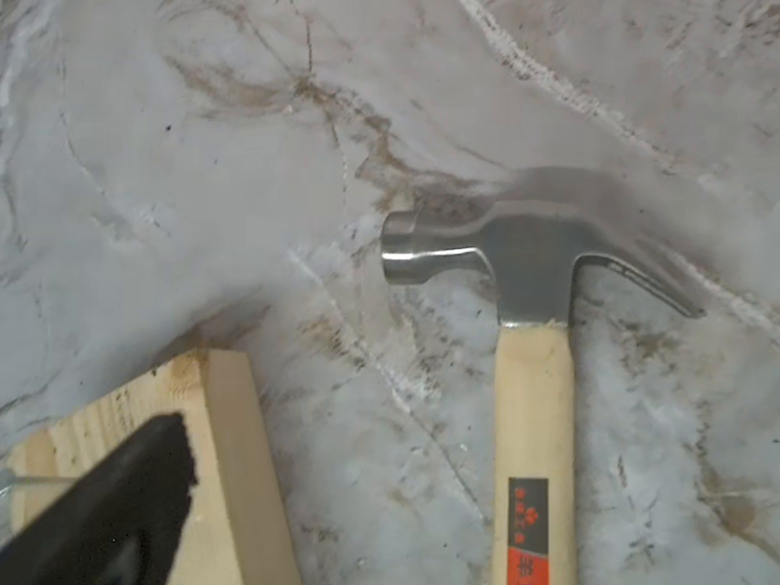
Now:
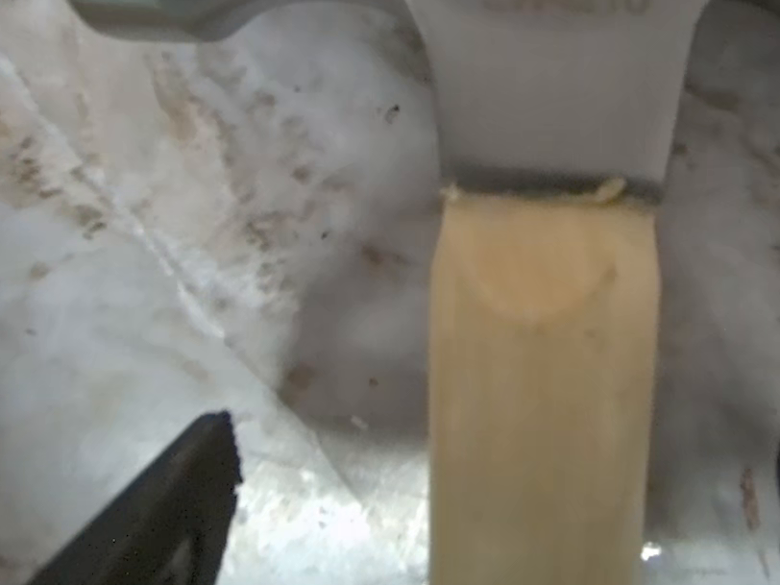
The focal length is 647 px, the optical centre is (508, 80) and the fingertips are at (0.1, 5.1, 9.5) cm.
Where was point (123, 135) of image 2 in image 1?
[375, 327]
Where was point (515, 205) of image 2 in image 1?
[522, 328]
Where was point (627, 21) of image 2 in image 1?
[552, 268]
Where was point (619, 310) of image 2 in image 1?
[556, 364]
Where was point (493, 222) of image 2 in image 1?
[515, 332]
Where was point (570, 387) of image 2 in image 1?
[541, 389]
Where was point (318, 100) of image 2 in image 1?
[450, 309]
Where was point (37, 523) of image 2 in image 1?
[322, 507]
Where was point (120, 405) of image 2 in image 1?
[364, 446]
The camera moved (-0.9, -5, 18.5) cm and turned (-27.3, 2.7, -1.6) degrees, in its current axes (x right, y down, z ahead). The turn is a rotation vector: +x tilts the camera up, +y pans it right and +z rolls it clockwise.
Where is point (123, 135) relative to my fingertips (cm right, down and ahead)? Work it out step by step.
In image 1: (375, 327)
Lens distortion: small
Corrected for the turn = (375, 327) rotated by (27.3, -2.7, 1.6) degrees = (349, 4)
Disparity in x = 349 - 123 = 226 px
Pixels from centre = 349 - 508 = -159 px
Depth = (focal length * move right - pixels from centre * move ahead) / disparity = (647 * (-0.9) - (-159) * 18.5) / 226 = (-582.3 - (-2941.5)) / 226 = 2359.2 / 226 = 10.4 cm
Right of the camera = (x - centre x) * depth / focal length = (123 - 508) * 10.4 / 647 = -6.2 cm
Down from the camera = (y - centre y) * depth / focal length = (135 - 80) * 10.4 / 647 = 0.9 cm
From the fingertips = (right, down, depth) - fingertips = (-6.2, 0.9, 10.4) - (0.1, 5.1, 9.5) = (-6.3, -4.2, 0.9) cm
Between the fingers? no
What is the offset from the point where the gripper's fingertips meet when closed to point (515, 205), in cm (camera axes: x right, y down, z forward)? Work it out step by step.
In image 1: (522, 328)
Lens distortion: small, but non-square pixels can throw off triangulation
Depth by eye: about 8.2 cm
Right of the camera = (x - centre x) * depth / focal length = (515 - 508) * 8.2 / 647 = 0.1 cm
Down from the camera = (y - centre y) * depth / focal length = (205 - 80) * 8.2 / 647 = 1.6 cm
From the fingertips = (right, down, depth) - fingertips = (0.1, 1.6, 8.2) - (0.1, 5.1, 9.5) = (0.0, -3.5, -1.3) cm
Between the fingers? no
